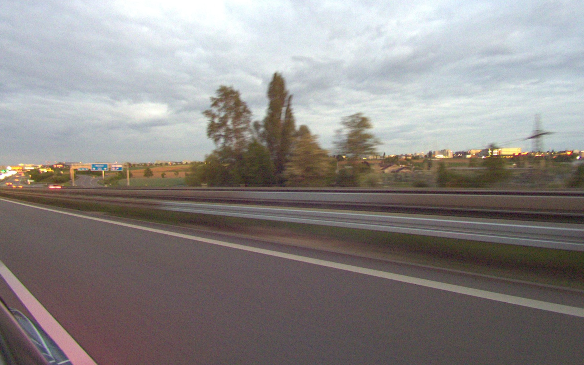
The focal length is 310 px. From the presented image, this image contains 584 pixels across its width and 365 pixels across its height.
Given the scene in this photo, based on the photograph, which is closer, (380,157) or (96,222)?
(96,222)

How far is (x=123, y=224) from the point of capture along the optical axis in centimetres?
1158

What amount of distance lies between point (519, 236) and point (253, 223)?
23.3ft

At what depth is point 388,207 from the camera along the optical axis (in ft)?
30.4

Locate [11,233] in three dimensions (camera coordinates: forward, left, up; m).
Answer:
(9.74, 8.95, -1.59)

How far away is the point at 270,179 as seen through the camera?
7312 centimetres

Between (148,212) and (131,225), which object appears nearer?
(131,225)

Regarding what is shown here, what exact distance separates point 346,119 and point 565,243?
65.7m

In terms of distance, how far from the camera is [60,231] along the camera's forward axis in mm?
10140

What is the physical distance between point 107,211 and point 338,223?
557 inches

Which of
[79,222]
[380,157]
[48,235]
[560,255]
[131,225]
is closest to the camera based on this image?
[560,255]

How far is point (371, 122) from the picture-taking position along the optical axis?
69824mm

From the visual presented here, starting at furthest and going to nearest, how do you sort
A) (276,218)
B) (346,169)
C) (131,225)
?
(346,169) → (131,225) → (276,218)

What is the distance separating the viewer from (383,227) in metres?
6.10

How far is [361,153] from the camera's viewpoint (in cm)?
6482

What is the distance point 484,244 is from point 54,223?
14760mm

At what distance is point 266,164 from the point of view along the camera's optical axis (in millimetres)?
70132

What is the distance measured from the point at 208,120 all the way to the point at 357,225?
78089 millimetres

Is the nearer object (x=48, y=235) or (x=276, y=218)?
(x=276, y=218)

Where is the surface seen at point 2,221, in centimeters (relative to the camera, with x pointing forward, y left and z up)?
(1342, 1277, -167)

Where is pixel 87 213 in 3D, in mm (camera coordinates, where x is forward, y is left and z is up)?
(16165, 10783, -1563)

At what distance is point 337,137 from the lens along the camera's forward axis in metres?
68.6

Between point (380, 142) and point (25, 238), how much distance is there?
61516mm
